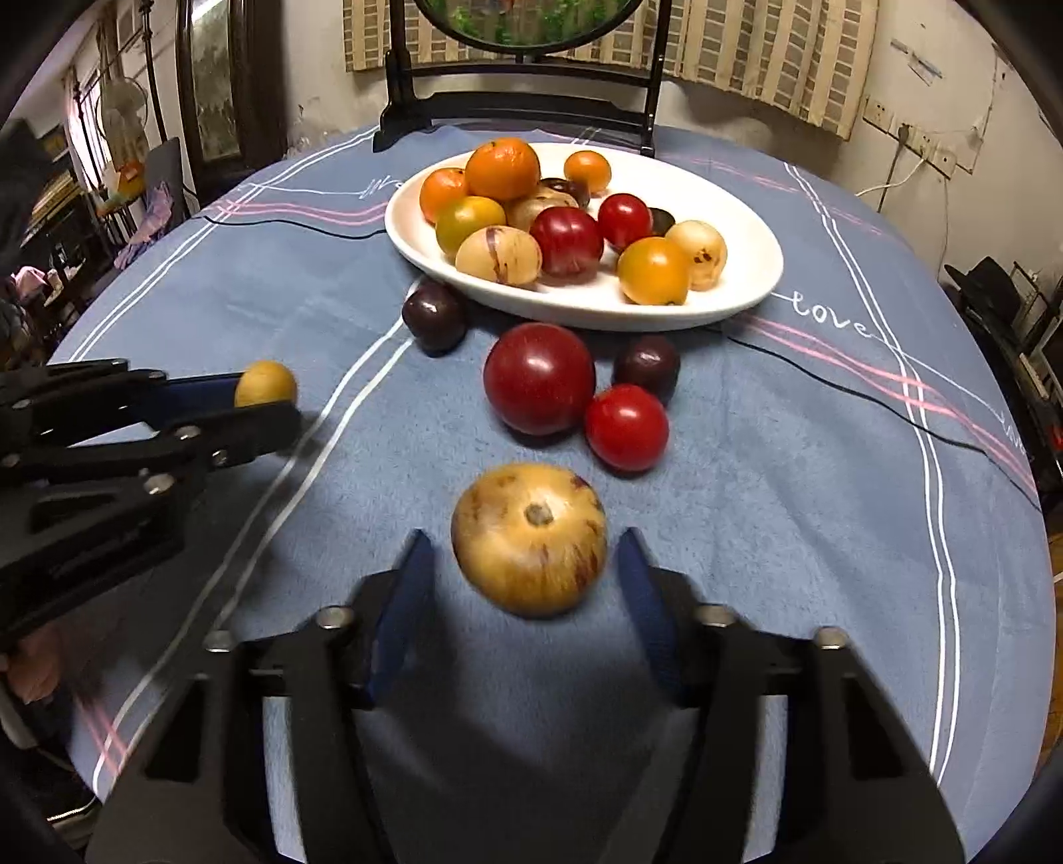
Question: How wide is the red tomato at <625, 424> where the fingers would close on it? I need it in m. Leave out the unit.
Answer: 0.031

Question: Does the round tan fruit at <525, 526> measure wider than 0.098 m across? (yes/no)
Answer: No

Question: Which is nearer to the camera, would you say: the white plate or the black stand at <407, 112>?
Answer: white plate

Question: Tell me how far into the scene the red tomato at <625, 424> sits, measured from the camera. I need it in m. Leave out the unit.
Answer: 0.135

